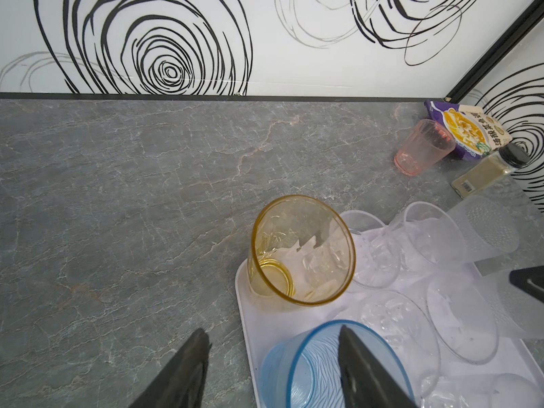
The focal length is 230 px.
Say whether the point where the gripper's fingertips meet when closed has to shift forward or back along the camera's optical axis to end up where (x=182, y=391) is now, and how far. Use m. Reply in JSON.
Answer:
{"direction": "back", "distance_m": 0.026}

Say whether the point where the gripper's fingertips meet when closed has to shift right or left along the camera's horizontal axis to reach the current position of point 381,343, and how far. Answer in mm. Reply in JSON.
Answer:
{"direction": "right", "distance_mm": 74}

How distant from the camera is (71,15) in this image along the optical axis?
332 millimetres

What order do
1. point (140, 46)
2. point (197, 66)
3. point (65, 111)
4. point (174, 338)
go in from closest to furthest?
point (174, 338) < point (65, 111) < point (140, 46) < point (197, 66)

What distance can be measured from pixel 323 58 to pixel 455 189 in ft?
1.217

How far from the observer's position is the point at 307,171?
40.2 centimetres

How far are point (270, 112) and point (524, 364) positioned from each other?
21.35 inches

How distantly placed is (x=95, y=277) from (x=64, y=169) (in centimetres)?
15.4

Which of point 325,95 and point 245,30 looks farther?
point 325,95

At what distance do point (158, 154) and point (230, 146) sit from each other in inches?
4.40

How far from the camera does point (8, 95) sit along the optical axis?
1.202 feet

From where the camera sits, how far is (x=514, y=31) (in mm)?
534

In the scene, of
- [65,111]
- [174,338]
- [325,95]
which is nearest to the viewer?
[174,338]

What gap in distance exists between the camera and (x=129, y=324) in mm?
244

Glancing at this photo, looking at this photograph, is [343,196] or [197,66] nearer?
[343,196]

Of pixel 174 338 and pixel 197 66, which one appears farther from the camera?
pixel 197 66

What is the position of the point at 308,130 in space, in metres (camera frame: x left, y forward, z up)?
(-0.072, 0.455, 0.137)

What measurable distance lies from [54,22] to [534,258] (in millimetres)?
878

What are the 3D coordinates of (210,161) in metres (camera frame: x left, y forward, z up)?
(0.098, 0.367, 0.063)

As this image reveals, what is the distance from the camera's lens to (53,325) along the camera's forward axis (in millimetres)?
231

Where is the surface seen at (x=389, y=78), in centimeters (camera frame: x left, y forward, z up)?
(-29.2, 56.9, 29.1)

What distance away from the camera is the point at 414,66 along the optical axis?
1.834 feet

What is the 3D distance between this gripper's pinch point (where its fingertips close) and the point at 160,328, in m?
0.210

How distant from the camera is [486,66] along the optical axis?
23.22 inches

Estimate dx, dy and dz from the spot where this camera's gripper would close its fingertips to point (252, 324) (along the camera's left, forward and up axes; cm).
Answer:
(2.3, 17.1, -7.9)

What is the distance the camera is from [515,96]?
55.9cm

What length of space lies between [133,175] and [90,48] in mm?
215
